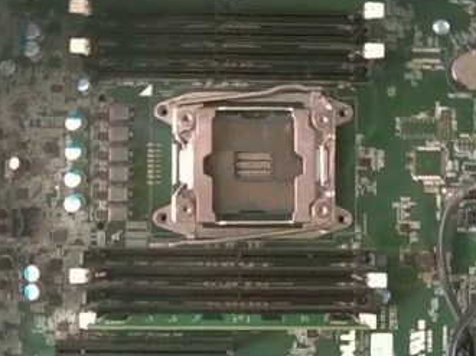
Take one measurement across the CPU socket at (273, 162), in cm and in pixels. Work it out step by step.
True span ≈ 8.4 cm
Opposite edges: (172, 162), (333, 162)
Span in pixels = 333 − 172 = 161 px
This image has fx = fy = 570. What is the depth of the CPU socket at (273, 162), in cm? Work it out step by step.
Distance from the camera = focal length × true span ÷ span in pixels = 570 × 8.4 ÷ 161 = 29.7 cm
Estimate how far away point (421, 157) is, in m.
0.302
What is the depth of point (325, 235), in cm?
29.9
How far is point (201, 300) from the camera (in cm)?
29.6
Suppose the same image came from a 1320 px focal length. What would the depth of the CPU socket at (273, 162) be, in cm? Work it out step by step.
Distance from the camera = focal length × true span ÷ span in pixels = 1320 × 8.4 ÷ 161 = 68.9 cm
